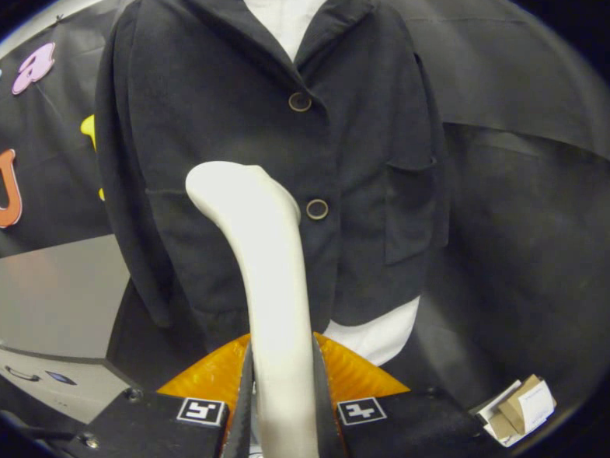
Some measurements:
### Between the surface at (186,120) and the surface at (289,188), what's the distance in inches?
5

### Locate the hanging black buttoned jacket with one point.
(219,107)

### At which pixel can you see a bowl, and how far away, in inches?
No bowl in view.

